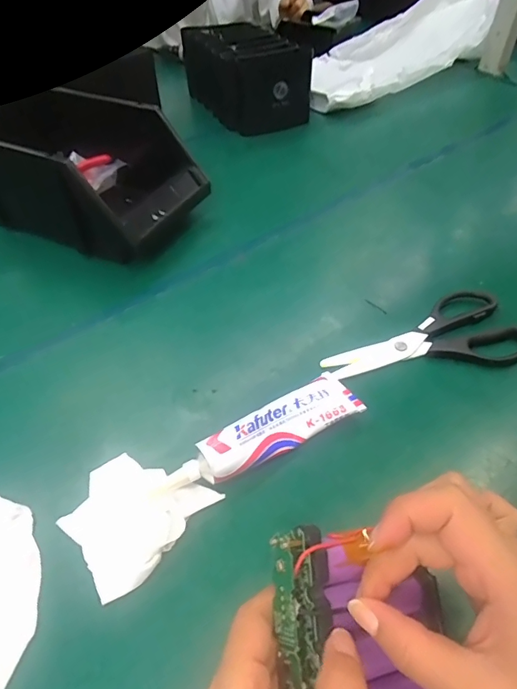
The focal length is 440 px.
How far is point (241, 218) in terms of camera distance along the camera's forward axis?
1.858ft

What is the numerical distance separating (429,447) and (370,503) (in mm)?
71

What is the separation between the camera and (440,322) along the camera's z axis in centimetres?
41.7

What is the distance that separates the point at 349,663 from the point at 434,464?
18.4 cm

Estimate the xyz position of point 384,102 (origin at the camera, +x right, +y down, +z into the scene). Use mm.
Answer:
(233, -448, 819)

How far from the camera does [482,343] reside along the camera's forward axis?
399 mm

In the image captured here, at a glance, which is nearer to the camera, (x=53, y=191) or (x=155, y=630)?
(x=155, y=630)

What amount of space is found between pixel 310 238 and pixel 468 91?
598 millimetres

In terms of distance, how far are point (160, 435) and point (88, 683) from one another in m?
0.161

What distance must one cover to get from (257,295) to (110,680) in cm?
33.0

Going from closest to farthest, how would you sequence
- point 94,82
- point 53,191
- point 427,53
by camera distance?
point 53,191, point 94,82, point 427,53

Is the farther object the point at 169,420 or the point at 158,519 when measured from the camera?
the point at 169,420

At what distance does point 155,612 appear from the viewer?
272mm

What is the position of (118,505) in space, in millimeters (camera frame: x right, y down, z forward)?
(-98, 113, 310)

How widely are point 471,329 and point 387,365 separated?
9.9cm

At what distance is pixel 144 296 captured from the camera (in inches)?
18.50

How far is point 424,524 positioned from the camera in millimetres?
184

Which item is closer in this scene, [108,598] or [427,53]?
[108,598]

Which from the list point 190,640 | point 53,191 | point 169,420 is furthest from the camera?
point 53,191

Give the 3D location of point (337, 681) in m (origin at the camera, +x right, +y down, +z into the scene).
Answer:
(0.031, 0.134, 0.175)

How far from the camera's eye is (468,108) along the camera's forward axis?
857 millimetres

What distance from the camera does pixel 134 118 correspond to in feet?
1.724

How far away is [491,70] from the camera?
849 mm
